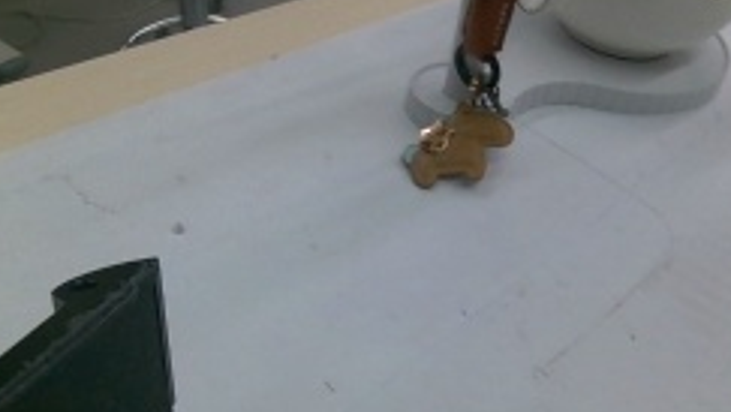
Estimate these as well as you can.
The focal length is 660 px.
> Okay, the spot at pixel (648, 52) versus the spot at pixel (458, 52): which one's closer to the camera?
The spot at pixel (458, 52)
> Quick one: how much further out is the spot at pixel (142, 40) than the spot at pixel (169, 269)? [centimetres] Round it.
112 cm
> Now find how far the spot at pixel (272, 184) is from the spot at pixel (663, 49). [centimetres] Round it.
25 cm
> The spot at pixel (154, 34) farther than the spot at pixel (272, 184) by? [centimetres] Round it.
109 cm
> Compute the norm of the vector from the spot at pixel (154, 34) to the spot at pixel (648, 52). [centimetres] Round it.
121 cm
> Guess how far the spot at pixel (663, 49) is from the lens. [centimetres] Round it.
38 cm
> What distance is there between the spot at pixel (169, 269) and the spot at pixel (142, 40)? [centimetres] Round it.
124 cm
